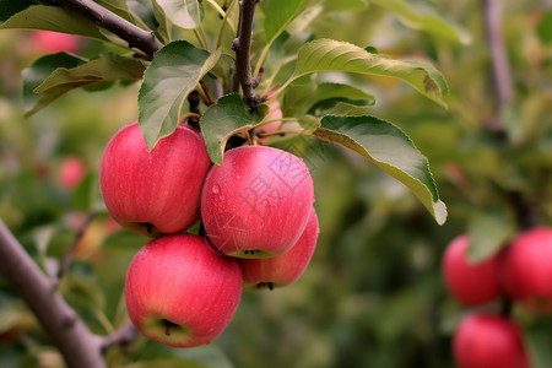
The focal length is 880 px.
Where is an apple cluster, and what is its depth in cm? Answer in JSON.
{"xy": [225, 241], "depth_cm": 51.2}
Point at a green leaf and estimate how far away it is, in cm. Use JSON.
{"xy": [368, 66], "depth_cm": 52.4}
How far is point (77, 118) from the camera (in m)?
1.195
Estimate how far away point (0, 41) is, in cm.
126.1
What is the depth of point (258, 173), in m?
0.509
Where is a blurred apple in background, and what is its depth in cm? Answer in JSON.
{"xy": [470, 275], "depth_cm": 92.3}
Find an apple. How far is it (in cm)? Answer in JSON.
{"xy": [182, 291], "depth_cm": 51.9}
